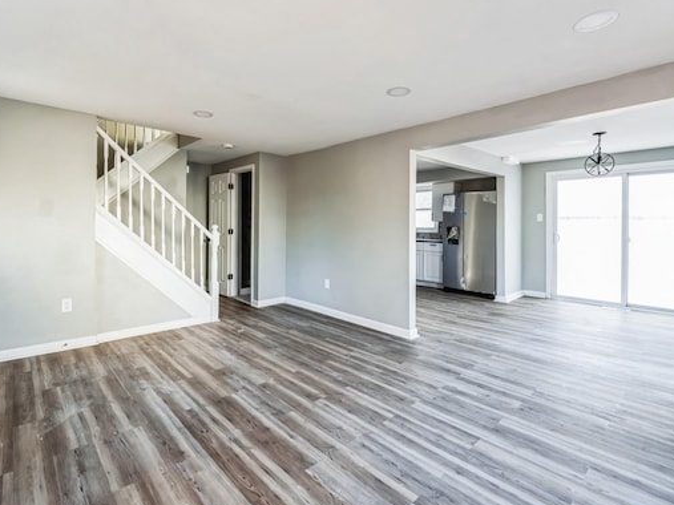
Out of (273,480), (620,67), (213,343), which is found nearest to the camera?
(273,480)

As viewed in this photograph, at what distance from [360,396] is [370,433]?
0.49 metres

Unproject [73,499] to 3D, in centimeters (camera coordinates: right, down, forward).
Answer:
(-116, 108, 156)

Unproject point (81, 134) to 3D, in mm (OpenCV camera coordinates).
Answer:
(-2455, -1128, 3434)

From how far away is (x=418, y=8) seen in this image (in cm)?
190

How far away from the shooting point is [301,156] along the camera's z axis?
5.45 meters

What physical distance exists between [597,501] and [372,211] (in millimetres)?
3298

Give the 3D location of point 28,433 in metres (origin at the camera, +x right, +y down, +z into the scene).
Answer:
(-1.78, 1.05, 2.04)

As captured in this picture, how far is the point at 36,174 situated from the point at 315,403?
3159mm

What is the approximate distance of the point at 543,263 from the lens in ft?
21.2

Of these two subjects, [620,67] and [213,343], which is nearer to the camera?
[620,67]

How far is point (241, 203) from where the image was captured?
6.38m

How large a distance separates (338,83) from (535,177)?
5.06m

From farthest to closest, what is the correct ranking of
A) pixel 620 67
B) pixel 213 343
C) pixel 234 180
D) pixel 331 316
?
pixel 234 180 > pixel 331 316 > pixel 213 343 > pixel 620 67

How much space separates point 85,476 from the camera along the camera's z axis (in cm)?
171

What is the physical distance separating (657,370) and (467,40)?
3204 mm

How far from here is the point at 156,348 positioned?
3.56m

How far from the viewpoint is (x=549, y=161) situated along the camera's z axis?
6357 mm

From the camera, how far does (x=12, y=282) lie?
10.2ft

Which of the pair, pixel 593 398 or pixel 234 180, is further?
pixel 234 180

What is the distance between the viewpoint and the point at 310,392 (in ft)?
8.89

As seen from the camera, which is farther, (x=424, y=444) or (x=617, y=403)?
(x=617, y=403)

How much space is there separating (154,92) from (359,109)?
1.76 m
